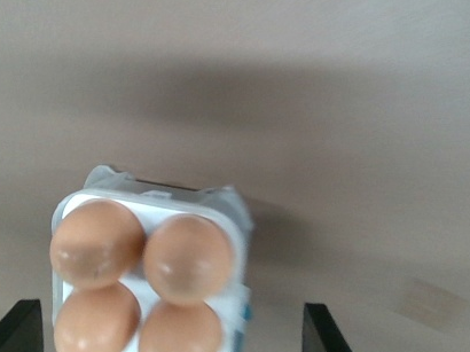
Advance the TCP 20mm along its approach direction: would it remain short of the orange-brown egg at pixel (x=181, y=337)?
Yes
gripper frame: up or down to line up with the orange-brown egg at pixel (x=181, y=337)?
Down
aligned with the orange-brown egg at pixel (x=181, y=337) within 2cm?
No
